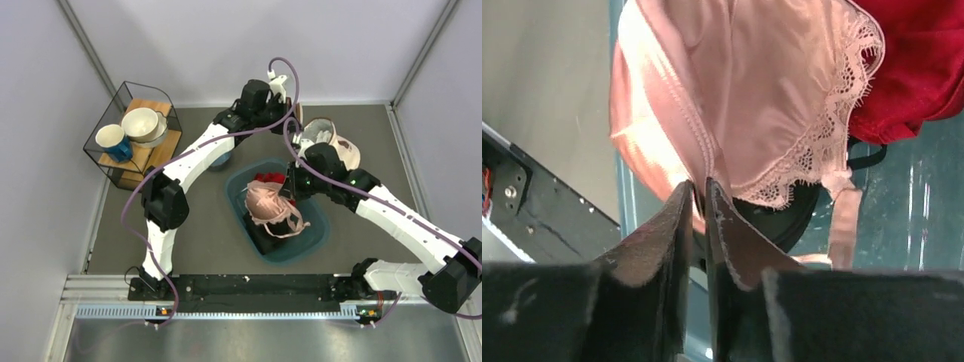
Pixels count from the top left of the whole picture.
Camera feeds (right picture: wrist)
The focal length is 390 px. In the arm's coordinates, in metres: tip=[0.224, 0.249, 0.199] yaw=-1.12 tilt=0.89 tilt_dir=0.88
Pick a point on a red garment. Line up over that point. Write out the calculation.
Red garment: at (898, 2)
Where the gripper would land: (806, 143)
Error right in the picture: about 0.064 m
Error up in the picture: about 0.096 m
Picture right, in the arm's axes = (cos(yaw), sin(yaw)) = (cos(-1.12), sin(-1.12)) = (0.436, -0.900)
Picture up, in the arm's axes = (-sin(yaw), cos(yaw)) = (0.900, 0.436)
Move = error right * picture right + error up * picture up = 0.064 * (0.436, -0.900) + 0.096 * (0.900, 0.436) = (0.114, -0.016) m
Goal = tip + move = (0.224, 0.249) + (0.114, -0.016) = (0.338, 0.233) m
Distance to move = sqrt(0.114^2 + (-0.016)^2) = 0.115 m
Already lined up (within 0.02 m)? 0.115 >= 0.02, so no
